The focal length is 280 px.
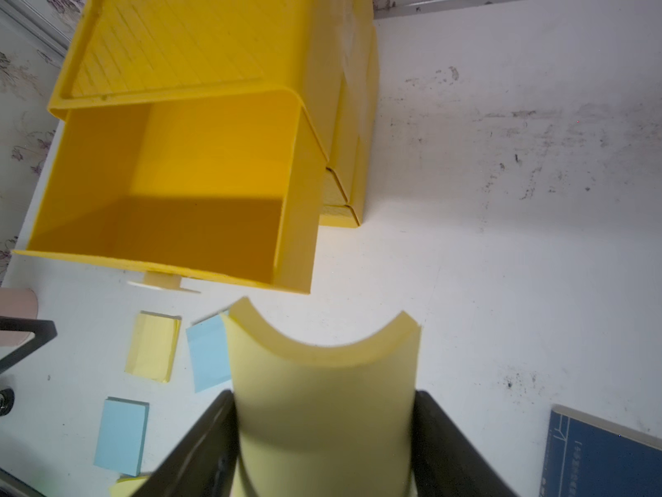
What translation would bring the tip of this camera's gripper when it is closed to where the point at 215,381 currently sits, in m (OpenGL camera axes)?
(-0.141, -0.105, -0.247)

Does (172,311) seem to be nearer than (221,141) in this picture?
No

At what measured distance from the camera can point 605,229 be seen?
11.26 inches

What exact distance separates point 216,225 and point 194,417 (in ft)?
0.89

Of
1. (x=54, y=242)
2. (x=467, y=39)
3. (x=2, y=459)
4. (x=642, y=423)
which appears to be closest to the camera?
(x=54, y=242)

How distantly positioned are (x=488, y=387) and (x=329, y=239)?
21.8cm

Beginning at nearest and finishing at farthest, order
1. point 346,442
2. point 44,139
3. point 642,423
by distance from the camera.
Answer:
point 346,442 < point 642,423 < point 44,139

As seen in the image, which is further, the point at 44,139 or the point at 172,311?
the point at 44,139

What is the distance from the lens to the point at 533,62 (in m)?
0.34

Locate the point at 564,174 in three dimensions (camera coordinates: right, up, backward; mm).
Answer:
(245, 73, -305)

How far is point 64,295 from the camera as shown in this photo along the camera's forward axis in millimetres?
440

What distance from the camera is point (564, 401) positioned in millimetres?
265

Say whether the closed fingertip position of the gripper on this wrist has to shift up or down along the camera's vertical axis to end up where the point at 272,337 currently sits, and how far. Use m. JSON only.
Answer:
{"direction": "up", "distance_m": 0.029}

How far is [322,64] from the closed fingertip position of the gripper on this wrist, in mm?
165

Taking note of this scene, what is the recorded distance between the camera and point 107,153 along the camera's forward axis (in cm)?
21.4

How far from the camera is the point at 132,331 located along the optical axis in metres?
0.39

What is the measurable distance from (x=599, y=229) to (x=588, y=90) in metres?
0.15

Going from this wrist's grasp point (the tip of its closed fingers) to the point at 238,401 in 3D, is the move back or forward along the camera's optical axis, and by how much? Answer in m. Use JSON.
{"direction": "back", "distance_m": 0.018}

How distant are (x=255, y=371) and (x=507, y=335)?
295 mm

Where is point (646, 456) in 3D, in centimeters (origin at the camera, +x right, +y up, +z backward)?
(25.5, -15.8, -24.0)

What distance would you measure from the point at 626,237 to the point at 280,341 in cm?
36.4

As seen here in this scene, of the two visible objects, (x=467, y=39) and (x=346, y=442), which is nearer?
(x=346, y=442)

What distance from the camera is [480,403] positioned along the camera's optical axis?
0.28 metres

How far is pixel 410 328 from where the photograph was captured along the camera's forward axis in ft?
0.25

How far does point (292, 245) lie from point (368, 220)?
0.21 m

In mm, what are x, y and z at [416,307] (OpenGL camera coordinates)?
(92, -60, -311)

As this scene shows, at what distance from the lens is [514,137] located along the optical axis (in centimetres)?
32.4
